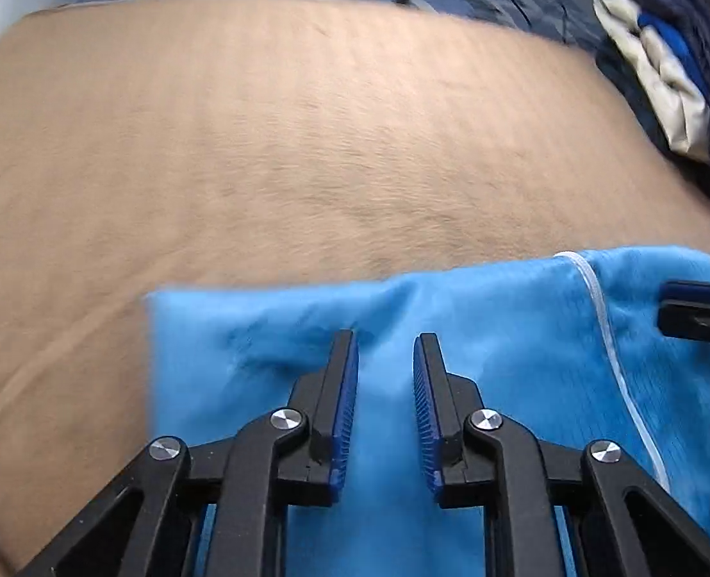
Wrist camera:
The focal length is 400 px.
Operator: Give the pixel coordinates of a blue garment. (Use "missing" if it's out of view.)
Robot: [525, 363]
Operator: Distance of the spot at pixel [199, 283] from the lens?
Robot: Around 16.2cm.
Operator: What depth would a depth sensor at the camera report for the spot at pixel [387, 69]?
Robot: Around 27.3cm.
